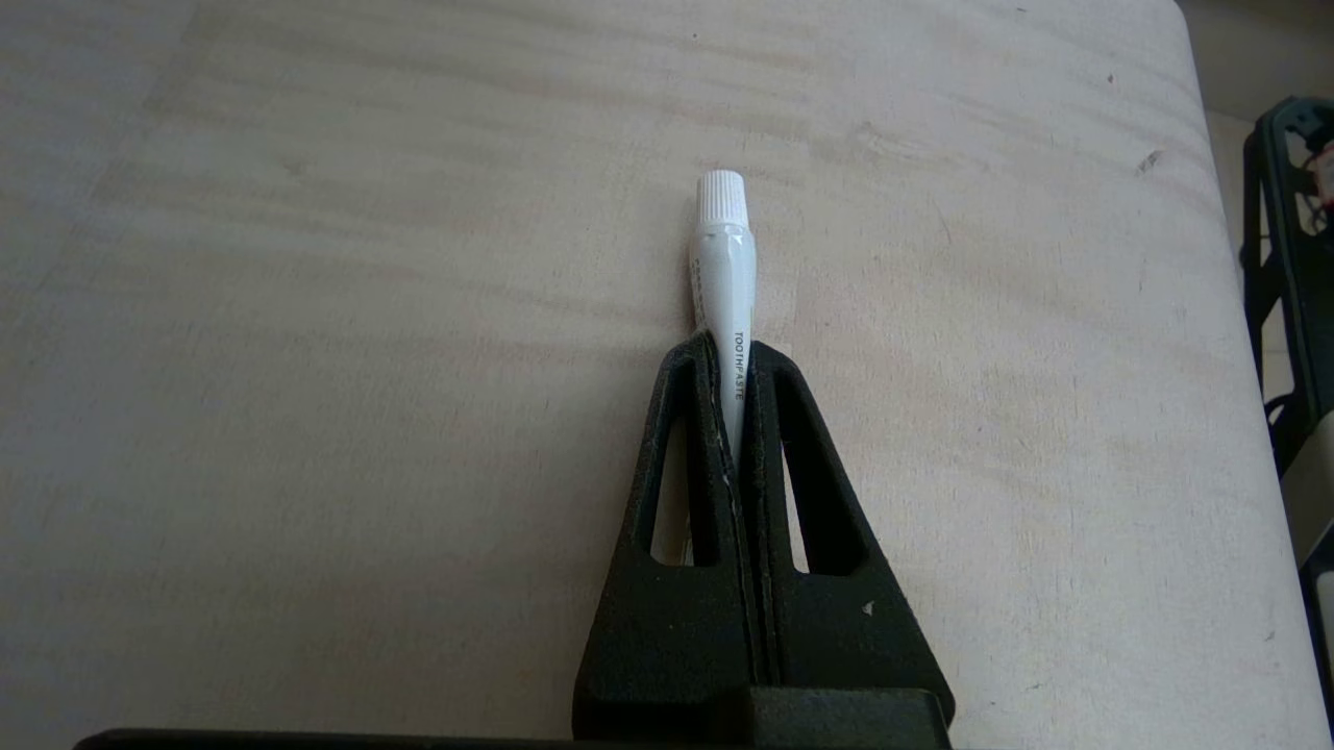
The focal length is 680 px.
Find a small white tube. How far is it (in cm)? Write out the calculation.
Position in the image: (724, 241)
Edge pixels: (696, 318), (750, 318)
Size in the image = 750 - 696 = 54 px
Physical size ≈ 1.0 cm
Depth = focal length · physical size / size in the image = 680 · 1.0 / 54 = 12.6 cm
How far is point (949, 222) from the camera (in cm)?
14.9
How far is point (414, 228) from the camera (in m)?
0.128
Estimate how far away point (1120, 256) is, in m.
0.155
